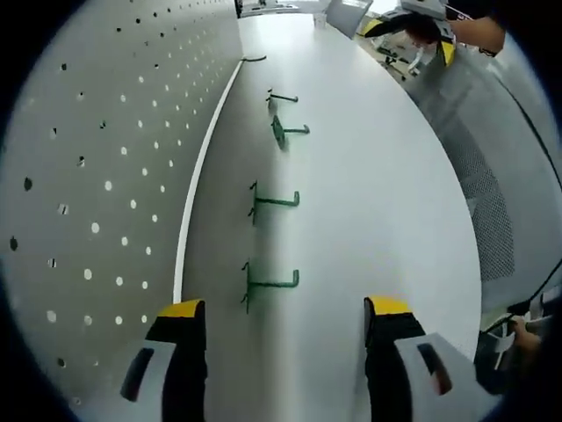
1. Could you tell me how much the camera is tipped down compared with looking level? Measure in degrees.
~66 degrees
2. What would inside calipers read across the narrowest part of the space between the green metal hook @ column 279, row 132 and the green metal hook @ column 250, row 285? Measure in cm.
~13 centimetres
